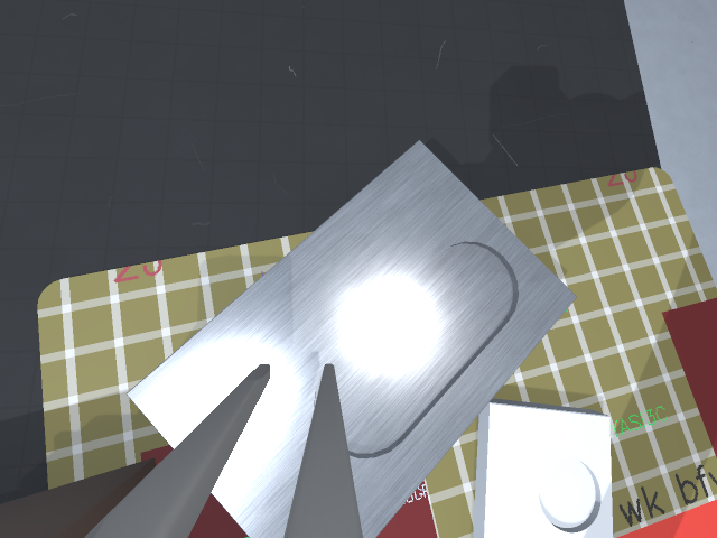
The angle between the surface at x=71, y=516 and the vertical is 0 degrees.
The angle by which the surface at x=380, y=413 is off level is 0 degrees.
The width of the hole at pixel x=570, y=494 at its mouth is 3.4cm.
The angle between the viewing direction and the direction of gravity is 11 degrees.
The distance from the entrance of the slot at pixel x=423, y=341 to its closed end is 0.4cm.
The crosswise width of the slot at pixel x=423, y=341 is 4.8cm.
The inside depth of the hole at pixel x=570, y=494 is 0.3cm.
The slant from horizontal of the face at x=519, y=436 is 0 degrees.
